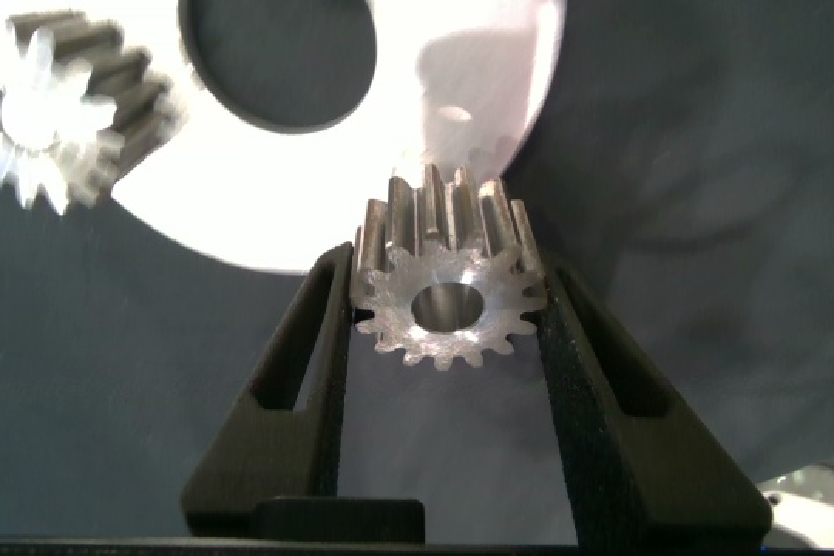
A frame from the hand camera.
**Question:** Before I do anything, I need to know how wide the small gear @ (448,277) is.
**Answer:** 37 millimetres

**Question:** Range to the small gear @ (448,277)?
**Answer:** 100 millimetres

